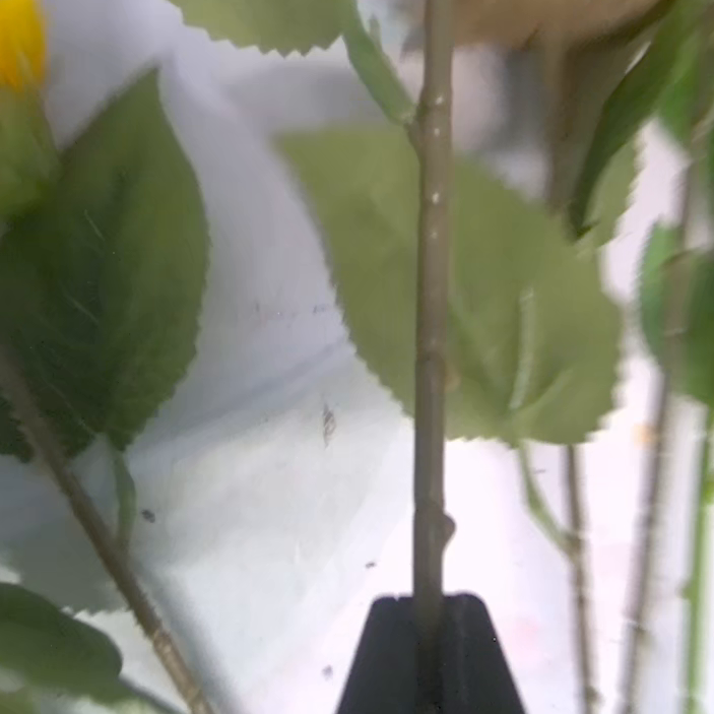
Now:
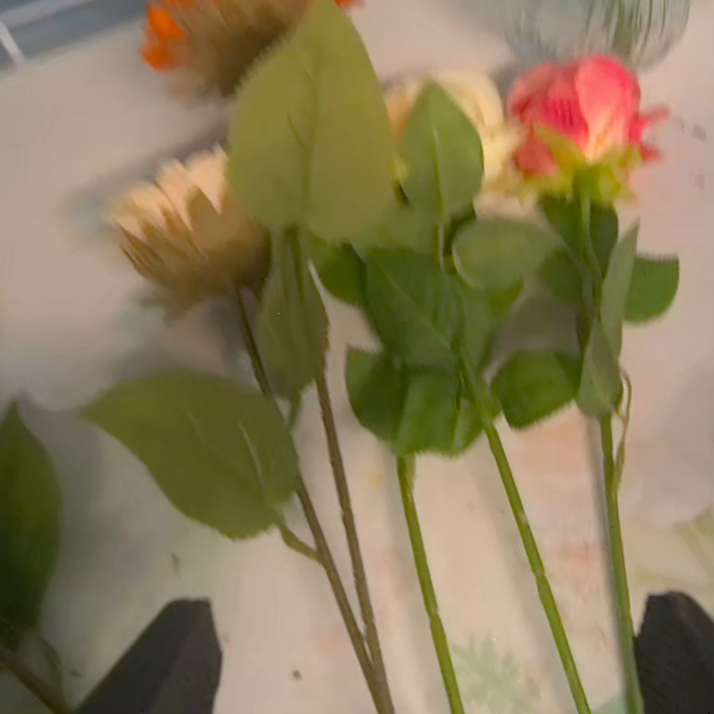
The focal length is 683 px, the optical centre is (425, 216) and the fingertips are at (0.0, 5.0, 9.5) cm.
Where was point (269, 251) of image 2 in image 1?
[653, 21]
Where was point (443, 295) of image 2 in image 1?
out of view
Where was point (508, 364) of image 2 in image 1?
out of view
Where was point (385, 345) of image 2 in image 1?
out of view
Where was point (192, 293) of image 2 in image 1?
[480, 24]
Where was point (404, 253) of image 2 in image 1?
out of view
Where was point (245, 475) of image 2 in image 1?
[490, 365]
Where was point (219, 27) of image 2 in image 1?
out of view
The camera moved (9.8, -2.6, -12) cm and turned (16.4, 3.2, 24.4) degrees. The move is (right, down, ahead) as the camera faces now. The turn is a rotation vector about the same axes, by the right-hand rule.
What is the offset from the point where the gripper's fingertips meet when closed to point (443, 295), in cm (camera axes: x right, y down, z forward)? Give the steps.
In image 1: out of view, so can't triangulate
Estimated depth ≈ 30.4 cm
Right of the camera ≈ 0.8 cm
Down from the camera ≈ 3.3 cm
From the fingertips = (right, down, depth) - fingertips = (0.8, 3.3, 30.4) - (0.0, 5.0, 9.5) = (0.8, -1.7, 20.9) cm
If I closed now, would that point be between the fingertips? no
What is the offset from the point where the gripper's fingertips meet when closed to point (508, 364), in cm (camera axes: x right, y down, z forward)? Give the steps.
In image 1: out of view, so can't triangulate
Estimated depth ≈ 28.8 cm
Right of the camera ≈ 3.5 cm
Down from the camera ≈ 5.8 cm
From the fingertips = (right, down, depth) - fingertips = (3.5, 5.8, 28.8) - (0.0, 5.0, 9.5) = (3.5, 0.8, 19.3) cm
If I closed now, would that point be between the fingertips? no
